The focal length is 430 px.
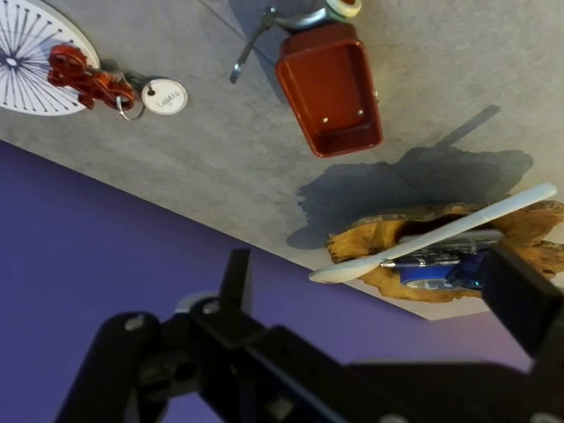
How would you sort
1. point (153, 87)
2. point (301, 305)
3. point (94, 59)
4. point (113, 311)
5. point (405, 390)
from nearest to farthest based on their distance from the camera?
point (405, 390)
point (94, 59)
point (153, 87)
point (113, 311)
point (301, 305)

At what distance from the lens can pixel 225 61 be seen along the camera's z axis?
0.284 metres

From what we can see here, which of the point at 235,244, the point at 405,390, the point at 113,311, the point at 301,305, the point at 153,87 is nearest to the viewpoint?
the point at 405,390

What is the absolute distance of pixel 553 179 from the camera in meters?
0.408

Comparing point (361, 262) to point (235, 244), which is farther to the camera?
point (235, 244)

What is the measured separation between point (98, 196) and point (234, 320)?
351 mm

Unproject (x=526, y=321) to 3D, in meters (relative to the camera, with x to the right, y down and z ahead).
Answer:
(0.075, 0.034, 0.132)

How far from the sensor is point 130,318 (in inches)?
4.21

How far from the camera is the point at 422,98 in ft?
1.030

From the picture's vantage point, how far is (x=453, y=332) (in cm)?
90.5

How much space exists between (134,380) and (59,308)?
0.326m

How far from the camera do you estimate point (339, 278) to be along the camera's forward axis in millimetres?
490

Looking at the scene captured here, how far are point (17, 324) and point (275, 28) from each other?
29.9 centimetres

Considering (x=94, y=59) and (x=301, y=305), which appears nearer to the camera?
(x=94, y=59)

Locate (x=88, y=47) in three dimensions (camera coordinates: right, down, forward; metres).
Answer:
(-0.120, -0.102, 0.269)

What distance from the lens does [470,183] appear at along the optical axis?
41.6 centimetres

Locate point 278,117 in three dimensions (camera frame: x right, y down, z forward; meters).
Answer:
(-0.002, -0.073, 0.334)

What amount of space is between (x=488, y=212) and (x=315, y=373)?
0.990 ft

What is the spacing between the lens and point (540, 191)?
0.308m

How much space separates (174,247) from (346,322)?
12.25 inches

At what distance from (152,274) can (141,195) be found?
8.0 cm

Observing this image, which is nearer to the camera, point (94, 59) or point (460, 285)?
point (94, 59)

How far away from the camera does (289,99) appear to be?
0.259 metres
